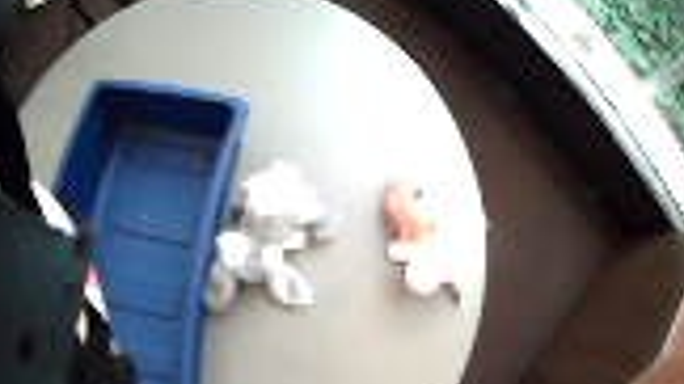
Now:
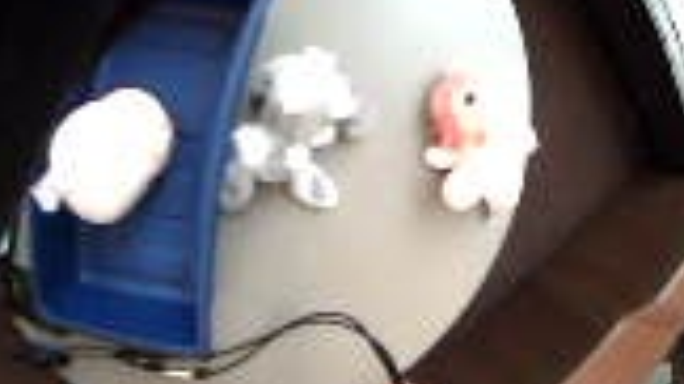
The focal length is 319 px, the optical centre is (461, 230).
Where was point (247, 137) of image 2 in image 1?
[227, 240]
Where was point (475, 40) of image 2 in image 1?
[419, 147]
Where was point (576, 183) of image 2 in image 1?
[555, 269]
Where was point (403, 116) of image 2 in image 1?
[364, 216]
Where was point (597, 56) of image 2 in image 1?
[548, 149]
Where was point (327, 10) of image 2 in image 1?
[292, 135]
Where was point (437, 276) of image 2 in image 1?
[417, 365]
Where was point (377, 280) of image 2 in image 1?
[358, 374]
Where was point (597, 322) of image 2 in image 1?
out of view
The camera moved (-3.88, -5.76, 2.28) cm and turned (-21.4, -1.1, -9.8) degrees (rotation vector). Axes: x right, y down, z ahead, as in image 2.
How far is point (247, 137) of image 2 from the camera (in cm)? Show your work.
Match in image 1: (227, 240)
Lens distortion: too large to triangulate
Depth ≈ 26.8 cm
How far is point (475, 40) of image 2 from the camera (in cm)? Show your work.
Match in image 1: (419, 147)
Lens distortion: too large to triangulate
Depth ≈ 40.9 cm
